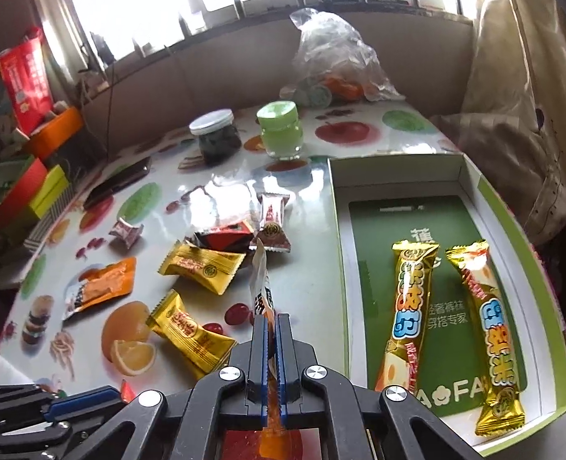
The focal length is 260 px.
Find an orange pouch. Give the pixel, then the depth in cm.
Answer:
[262,288], 13.5 cm

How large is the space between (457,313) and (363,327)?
6.9 centimetres

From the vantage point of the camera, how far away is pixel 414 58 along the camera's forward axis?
458 millimetres

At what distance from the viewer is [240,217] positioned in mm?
261

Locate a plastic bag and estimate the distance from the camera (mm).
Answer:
[335,67], 383 mm

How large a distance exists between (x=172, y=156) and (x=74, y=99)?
1.657 ft

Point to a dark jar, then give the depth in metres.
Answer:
(220,138), 0.359 metres

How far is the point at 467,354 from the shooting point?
0.118m

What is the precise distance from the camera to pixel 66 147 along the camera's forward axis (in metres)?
0.503

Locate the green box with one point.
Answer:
(518, 238)

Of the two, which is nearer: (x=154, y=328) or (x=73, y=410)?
(x=73, y=410)

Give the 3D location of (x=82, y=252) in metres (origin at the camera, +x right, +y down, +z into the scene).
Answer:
(-0.297, 0.026, 0.295)

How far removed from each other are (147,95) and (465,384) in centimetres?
77.8

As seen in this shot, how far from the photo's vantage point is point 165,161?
430mm

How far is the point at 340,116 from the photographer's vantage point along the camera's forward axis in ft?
1.336

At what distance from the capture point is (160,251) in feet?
0.824

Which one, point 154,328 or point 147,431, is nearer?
point 147,431

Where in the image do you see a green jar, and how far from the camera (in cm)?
[280, 134], 31.0 cm

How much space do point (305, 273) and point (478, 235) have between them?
159 mm

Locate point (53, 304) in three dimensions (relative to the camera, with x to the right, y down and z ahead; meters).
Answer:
(-0.310, 0.093, 0.232)

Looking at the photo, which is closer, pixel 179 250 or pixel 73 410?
pixel 73 410

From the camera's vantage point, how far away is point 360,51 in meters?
0.343
